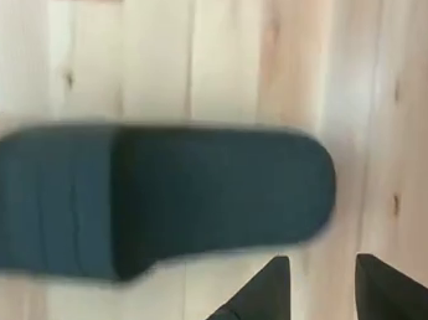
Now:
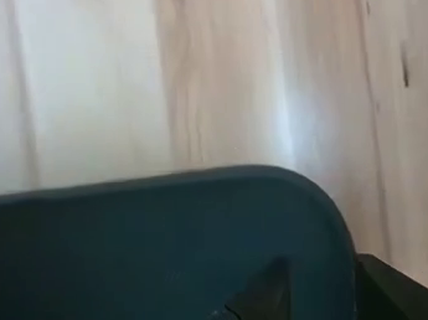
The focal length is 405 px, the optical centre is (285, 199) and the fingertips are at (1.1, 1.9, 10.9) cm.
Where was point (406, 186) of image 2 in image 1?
[383, 156]
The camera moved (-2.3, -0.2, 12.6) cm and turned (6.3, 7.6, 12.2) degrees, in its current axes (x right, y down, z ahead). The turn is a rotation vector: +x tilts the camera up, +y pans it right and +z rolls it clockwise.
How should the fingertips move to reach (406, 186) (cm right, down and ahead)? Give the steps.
In image 1: (383, 156)
Lens distortion: small
With the camera's turn undone = (383, 156) rotated by (-6.3, -7.6, -12.2) degrees = (321, 187)
Disparity in x = 321 − 406 = -85 px
Pixels from centre = 321 − 285 = 36 px
Depth = (focal length × move right − pixels from centre × move ahead) ÷ disparity = (405 × (-2.3) − 36 × 12.6) ÷ (-85) = (-931.5 − 453.6) ÷ (-85) = -1385.1 ÷ (-85) = 16.3 cm
Right of the camera = (x − centre x) × depth ÷ focal length = (406 − 285) × 16.3 ÷ 405 = 4.9 cm
Down from the camera = (y − centre y) × depth ÷ focal length = (186 − 199) × 16.3 ÷ 405 = -0.5 cm
Offset = (right, down, depth) − fingertips = (4.9, -0.5, 16.3) − (1.1, 1.9, 10.9) = (3.8, -2.4, 5.4) cm
Between the fingers? no
